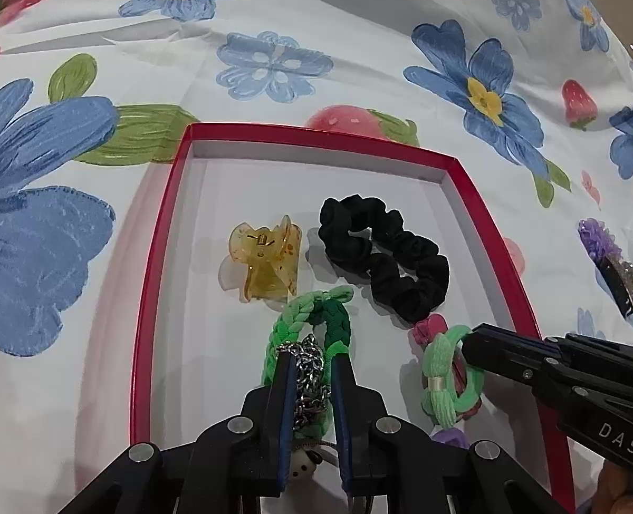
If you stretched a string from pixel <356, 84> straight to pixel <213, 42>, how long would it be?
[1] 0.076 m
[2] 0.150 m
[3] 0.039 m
2

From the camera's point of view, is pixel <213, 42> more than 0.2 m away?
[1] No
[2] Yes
2

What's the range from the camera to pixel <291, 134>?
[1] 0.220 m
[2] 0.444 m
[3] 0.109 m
1

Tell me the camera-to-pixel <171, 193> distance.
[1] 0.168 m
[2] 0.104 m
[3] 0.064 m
1

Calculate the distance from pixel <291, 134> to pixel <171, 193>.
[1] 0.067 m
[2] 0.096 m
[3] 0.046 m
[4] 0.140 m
2

